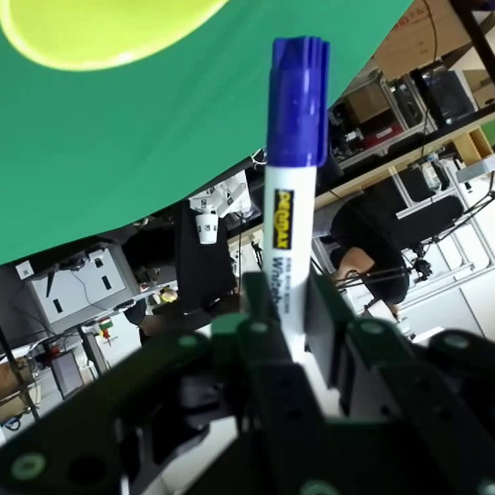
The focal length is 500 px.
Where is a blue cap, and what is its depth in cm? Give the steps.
Pixel: (297, 83)
Endpoints: (297, 166), (298, 38)
Size in the image = √((298 - 297)² + (166 - 38)²) = 128 px
Real size ≈ 3.6 cm
Depth = focal length · real size / size in the image = 500 · 3.6 / 128 = 14.1 cm
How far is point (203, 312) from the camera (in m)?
1.96
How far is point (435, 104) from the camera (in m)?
3.32
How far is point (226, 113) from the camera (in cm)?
60.5
